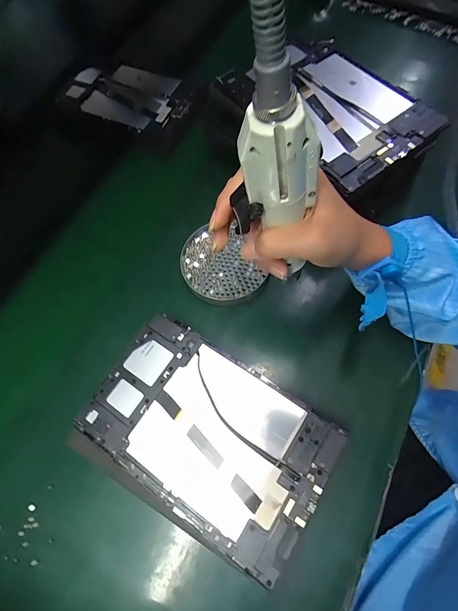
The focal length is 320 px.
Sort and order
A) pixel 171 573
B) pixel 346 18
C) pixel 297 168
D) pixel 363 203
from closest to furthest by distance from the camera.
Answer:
pixel 297 168
pixel 171 573
pixel 363 203
pixel 346 18

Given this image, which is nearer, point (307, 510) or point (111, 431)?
point (307, 510)

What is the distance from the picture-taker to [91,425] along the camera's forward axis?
0.332 meters

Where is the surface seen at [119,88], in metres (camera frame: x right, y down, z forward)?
(-0.190, -0.377, 0.556)

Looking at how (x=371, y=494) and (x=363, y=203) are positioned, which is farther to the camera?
(x=363, y=203)

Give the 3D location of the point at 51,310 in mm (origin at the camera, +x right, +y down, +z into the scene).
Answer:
(-266, 8, 478)

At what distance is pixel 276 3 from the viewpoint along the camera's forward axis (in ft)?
0.371

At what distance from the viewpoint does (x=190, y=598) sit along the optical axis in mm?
296

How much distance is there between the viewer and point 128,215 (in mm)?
468

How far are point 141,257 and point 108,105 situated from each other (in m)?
0.286

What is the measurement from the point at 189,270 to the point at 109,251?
0.154 meters

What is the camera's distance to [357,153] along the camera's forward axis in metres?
0.341

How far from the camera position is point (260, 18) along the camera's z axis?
0.384ft

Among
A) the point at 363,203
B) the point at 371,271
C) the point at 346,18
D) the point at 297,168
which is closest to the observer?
the point at 297,168

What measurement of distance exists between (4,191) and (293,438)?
60.3 cm

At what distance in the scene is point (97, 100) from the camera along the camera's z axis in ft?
1.785

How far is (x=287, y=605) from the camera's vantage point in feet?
0.954

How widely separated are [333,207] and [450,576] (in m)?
0.319

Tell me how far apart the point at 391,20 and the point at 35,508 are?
95.1 centimetres

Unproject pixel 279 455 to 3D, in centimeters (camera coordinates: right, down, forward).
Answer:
(4.9, 14.6, 30.9)

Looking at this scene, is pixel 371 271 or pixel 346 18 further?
pixel 346 18

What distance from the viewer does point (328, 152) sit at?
385mm

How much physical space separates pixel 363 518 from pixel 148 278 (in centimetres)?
39.1
